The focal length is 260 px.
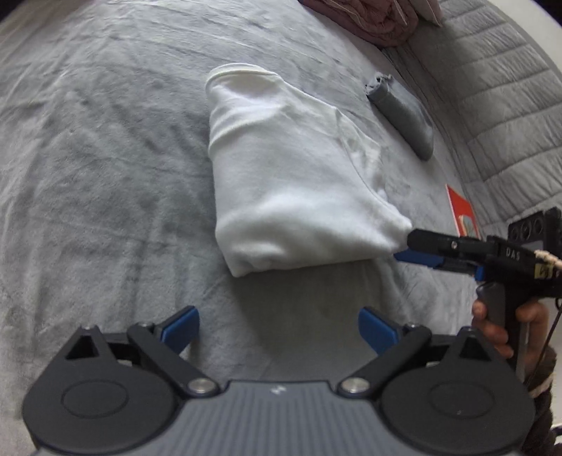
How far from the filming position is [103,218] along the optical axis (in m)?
0.135

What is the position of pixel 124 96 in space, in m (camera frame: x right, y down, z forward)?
(-0.128, -0.127, 0.166)

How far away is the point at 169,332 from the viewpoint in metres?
0.103

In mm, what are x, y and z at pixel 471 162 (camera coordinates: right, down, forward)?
(617, -273, 637)

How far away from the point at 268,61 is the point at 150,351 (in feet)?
1.229

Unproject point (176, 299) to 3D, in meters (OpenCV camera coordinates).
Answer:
(-0.061, 0.031, 0.148)

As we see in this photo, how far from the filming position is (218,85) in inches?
7.09

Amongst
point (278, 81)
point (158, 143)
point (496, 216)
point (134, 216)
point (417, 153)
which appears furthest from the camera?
point (496, 216)

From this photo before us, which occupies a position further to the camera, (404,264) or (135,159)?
(404,264)

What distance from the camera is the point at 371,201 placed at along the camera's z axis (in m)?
0.223

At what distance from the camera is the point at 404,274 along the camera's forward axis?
0.983 feet

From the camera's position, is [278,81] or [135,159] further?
[278,81]

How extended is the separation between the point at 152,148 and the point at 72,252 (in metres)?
0.094

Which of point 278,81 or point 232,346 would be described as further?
point 278,81

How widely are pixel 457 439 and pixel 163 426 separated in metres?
0.064

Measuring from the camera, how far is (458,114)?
0.656m

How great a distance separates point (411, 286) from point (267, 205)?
23.8 centimetres

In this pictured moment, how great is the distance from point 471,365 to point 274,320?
0.140 meters

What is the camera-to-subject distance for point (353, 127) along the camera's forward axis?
10.00 inches

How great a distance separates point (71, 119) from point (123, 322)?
15.4 centimetres

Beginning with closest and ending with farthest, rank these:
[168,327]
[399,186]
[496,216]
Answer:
[168,327] < [399,186] < [496,216]

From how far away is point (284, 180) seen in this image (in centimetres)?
17.7

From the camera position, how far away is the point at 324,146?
0.716ft
